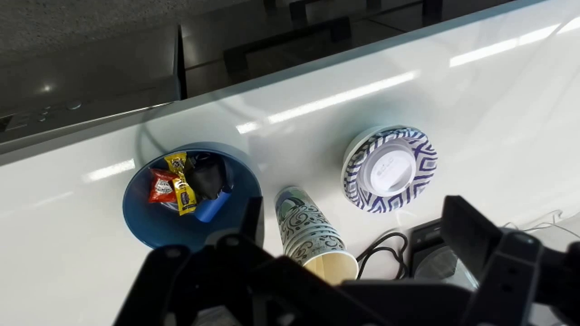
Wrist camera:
Q1. How wide does the hand have to open to take the white lid?
A. 9.0 cm
B. 34.6 cm
C. 4.6 cm
D. 17.6 cm
A1. A

Q2. depth of the blue bowl at column 160, row 227
A. 47.4 cm
B. 21.7 cm
A2. A

Q3. distance camera the white lid
A. 26.0 cm
B. 13.5 cm
C. 96.5 cm
D. 50.1 cm
A3. D

